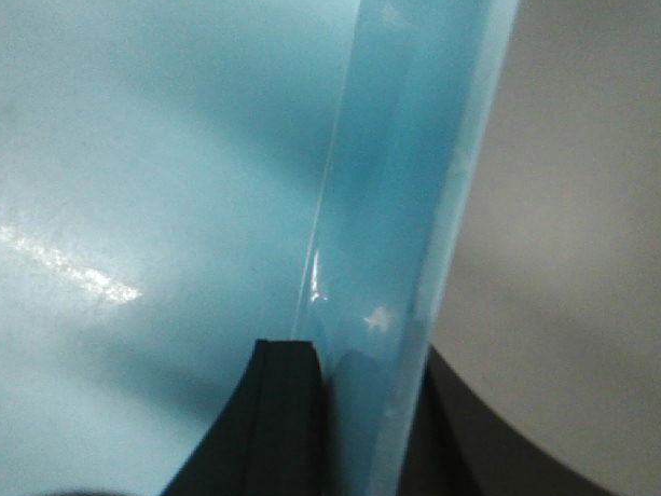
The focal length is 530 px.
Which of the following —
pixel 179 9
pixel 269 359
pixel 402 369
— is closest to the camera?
pixel 402 369

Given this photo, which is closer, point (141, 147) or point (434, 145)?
point (434, 145)

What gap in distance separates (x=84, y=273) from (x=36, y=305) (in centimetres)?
1.9

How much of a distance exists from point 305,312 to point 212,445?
0.297 ft

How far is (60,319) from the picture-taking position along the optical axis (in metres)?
0.168

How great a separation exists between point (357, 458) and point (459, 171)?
44 millimetres

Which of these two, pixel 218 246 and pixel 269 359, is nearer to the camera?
pixel 269 359

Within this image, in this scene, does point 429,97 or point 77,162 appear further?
point 77,162

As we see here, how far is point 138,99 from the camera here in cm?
16.1

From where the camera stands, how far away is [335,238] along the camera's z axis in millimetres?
147

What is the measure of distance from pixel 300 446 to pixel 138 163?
11.5 cm

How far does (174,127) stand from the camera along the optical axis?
0.164 m

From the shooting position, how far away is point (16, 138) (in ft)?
0.517

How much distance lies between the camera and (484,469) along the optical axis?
6.6 cm

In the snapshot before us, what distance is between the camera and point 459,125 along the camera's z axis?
74mm

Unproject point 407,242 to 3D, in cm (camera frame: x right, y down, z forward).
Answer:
(1.2, -0.1, 8.3)

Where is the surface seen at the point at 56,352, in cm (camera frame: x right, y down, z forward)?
(-8.4, 3.2, 16.9)

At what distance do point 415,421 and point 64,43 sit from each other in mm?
143

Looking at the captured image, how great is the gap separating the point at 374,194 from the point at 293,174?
0.063 meters

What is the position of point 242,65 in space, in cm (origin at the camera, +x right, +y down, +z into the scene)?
(-2.7, -5.6, 16.4)

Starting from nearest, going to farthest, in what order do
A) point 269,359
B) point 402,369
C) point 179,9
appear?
point 402,369, point 269,359, point 179,9

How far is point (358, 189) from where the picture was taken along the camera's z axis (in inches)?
5.18

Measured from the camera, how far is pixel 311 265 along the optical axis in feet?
0.566
